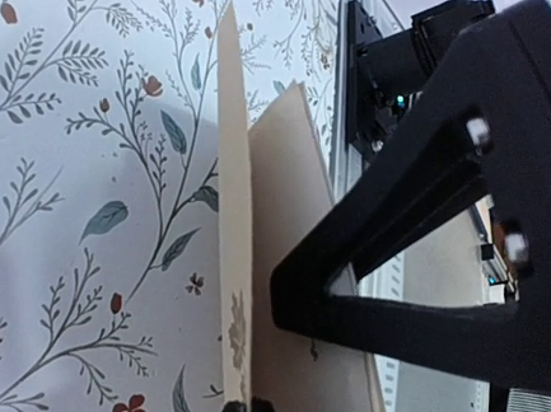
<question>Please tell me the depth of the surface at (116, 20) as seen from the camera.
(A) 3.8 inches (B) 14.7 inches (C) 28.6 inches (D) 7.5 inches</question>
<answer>D</answer>
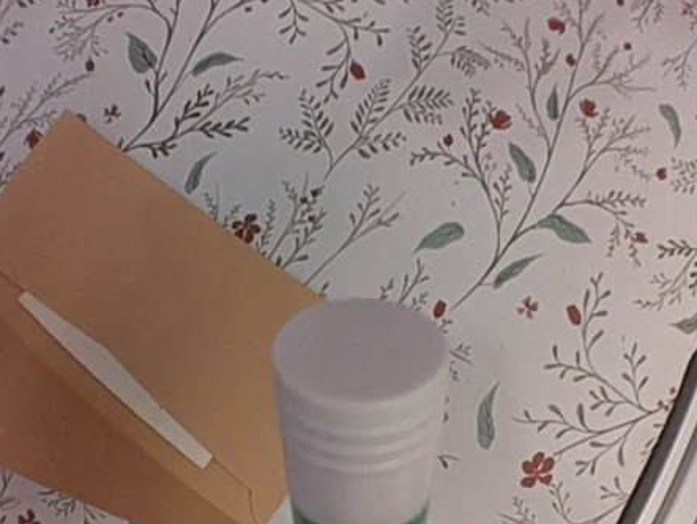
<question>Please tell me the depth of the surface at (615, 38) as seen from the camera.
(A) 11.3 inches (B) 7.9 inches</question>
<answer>A</answer>
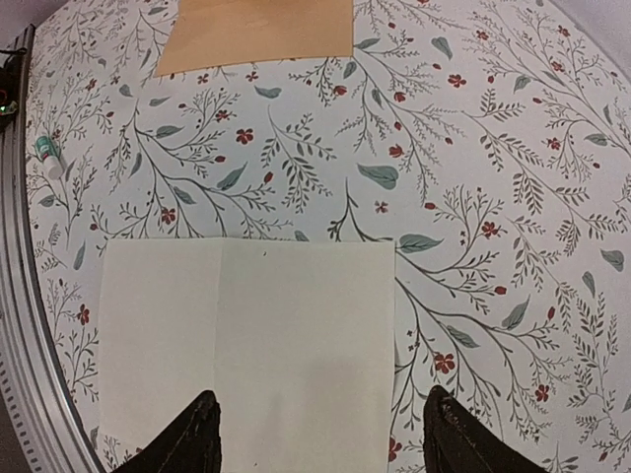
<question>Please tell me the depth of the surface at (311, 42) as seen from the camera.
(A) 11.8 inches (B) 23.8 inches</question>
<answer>A</answer>
